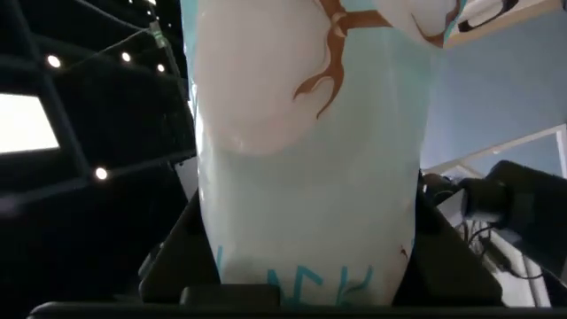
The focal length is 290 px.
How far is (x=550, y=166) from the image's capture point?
5.077 ft

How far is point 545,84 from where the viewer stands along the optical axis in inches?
56.12

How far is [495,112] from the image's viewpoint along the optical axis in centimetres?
168.2

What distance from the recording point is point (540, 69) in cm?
141.8

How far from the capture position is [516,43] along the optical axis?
149.1 centimetres

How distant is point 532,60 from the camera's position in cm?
143.6

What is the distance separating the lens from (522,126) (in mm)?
1616

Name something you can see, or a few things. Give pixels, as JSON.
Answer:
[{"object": "pack", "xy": [309, 159]}]

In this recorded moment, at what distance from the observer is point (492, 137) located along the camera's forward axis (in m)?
1.65
